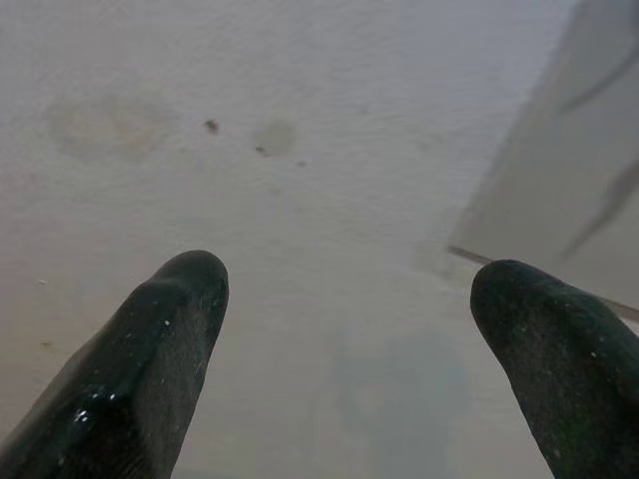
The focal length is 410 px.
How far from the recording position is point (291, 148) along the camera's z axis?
0.271 m

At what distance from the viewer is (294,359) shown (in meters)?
0.345

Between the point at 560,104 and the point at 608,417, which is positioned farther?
the point at 560,104

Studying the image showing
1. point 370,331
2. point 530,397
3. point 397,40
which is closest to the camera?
point 530,397

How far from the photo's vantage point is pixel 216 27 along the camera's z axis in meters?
0.239

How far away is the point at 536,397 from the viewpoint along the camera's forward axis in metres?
0.079

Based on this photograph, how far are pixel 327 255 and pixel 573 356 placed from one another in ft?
0.791

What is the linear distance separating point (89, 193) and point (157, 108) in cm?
7.9

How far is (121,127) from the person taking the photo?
0.261 m

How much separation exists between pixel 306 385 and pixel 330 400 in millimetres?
29

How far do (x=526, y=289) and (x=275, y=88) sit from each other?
21.4 centimetres

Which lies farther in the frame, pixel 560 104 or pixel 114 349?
pixel 560 104

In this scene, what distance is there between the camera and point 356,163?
276 mm

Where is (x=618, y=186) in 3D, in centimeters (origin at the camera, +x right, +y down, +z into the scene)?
(20.9, -3.9, 28.2)

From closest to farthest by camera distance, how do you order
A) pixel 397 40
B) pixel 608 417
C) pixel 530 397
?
pixel 608 417
pixel 530 397
pixel 397 40

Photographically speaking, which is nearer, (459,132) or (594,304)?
(594,304)

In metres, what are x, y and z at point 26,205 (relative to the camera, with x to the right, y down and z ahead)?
(-0.207, -0.025, 0.281)

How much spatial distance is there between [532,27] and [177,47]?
0.215 metres

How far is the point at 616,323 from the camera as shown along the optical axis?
6.9 centimetres

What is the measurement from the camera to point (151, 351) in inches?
2.48

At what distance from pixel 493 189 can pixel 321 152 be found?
12.4 centimetres

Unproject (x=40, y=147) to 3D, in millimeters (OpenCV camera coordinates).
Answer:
(-186, -62, 265)

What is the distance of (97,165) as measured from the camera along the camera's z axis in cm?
27.1
